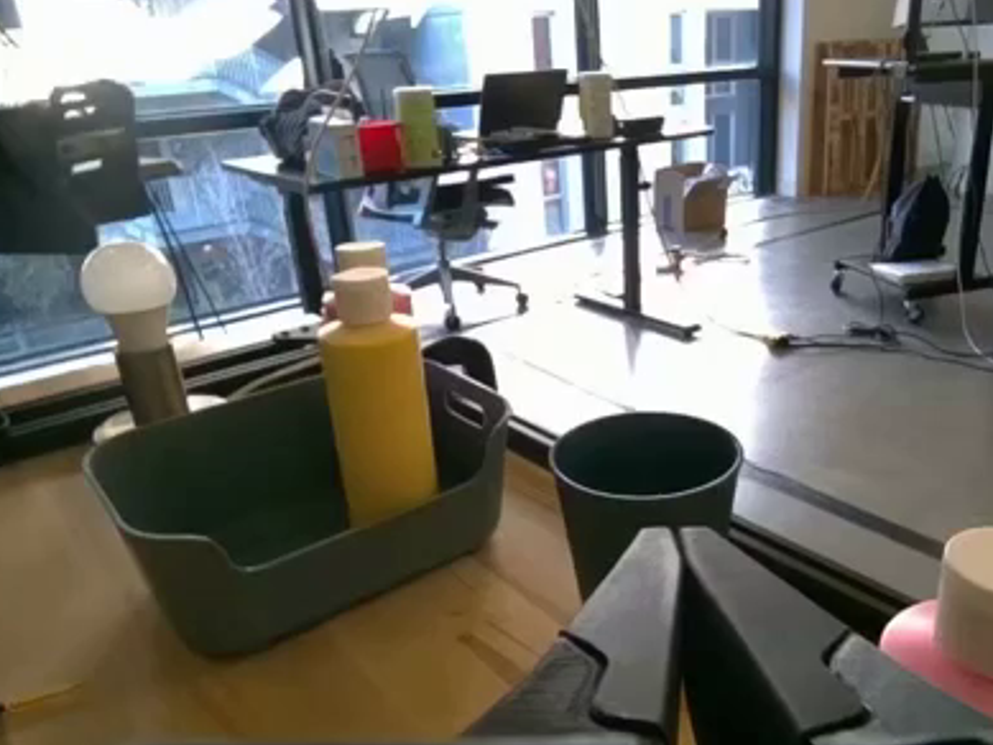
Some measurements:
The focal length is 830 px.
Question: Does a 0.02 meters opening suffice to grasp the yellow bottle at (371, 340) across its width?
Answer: no

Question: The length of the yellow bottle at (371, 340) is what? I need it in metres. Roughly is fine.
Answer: 0.13

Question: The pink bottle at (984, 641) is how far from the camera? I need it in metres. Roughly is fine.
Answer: 0.17

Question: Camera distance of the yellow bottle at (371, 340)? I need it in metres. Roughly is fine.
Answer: 0.40

